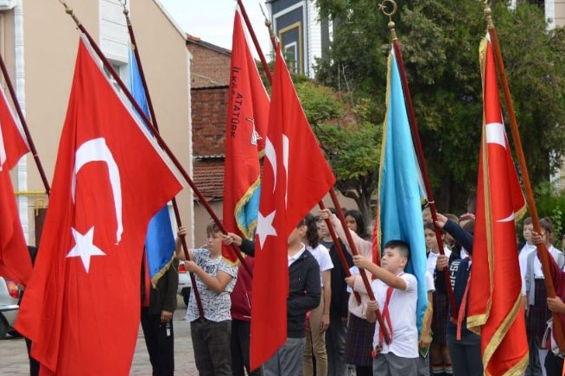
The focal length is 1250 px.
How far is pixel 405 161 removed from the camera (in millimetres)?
10445

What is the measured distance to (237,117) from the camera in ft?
38.6

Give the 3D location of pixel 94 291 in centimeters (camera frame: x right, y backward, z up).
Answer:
(-139, -937, -77)

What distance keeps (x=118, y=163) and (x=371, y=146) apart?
945 inches

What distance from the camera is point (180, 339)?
23.9 m

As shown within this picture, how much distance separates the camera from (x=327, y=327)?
13.5 meters

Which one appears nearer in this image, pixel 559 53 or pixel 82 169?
pixel 82 169

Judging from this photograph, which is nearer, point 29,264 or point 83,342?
point 83,342

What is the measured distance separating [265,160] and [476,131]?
1864cm

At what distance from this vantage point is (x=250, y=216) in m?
11.7

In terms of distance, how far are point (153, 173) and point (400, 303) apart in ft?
7.14

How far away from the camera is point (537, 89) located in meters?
27.0

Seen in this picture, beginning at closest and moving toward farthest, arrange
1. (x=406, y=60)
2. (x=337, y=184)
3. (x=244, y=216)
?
(x=244, y=216), (x=406, y=60), (x=337, y=184)

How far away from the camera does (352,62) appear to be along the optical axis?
1188 inches

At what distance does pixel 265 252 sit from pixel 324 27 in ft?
122

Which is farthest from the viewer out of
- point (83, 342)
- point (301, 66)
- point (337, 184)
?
point (301, 66)

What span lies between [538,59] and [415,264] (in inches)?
697

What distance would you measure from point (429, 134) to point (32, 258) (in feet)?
54.7

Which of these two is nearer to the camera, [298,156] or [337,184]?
[298,156]

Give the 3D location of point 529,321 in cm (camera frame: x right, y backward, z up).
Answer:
(260, -1312, -142)

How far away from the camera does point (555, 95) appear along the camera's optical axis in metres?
27.2

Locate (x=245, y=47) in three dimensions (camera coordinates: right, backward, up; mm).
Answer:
(-344, -11861, 1318)

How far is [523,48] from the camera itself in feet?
89.0
